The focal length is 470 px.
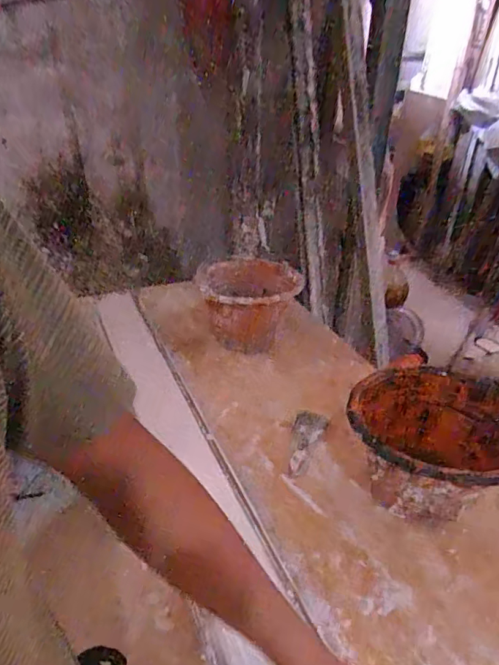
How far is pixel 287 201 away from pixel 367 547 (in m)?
1.075

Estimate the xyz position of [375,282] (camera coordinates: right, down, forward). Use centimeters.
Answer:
(40.0, -14.9, 155.9)

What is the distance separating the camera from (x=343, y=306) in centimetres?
165.1

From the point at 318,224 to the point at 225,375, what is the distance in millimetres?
667

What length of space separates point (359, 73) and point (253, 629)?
1.310m

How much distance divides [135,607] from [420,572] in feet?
1.309

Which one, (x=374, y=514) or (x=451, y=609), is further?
(x=374, y=514)

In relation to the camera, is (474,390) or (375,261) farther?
(375,261)

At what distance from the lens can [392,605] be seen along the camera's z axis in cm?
58.4

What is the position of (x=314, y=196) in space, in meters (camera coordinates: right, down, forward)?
(0.190, -0.395, 1.477)

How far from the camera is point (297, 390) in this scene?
1097 millimetres

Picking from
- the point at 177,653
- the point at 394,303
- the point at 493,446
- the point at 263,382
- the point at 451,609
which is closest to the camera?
the point at 177,653

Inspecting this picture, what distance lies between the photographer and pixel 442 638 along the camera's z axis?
54.6 centimetres

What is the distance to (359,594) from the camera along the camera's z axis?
1.958ft

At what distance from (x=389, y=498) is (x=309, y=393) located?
1.299 ft

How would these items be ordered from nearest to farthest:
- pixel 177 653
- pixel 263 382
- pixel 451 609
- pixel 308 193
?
pixel 177 653 < pixel 451 609 < pixel 263 382 < pixel 308 193

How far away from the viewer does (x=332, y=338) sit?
1.229 meters

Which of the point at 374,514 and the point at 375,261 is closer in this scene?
the point at 374,514

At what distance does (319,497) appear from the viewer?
2.419ft

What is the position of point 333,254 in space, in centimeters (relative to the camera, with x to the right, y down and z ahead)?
(26.7, -24.2, 157.4)

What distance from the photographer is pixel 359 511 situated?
710 millimetres

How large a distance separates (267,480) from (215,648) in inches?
12.46

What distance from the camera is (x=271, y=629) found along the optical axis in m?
0.363
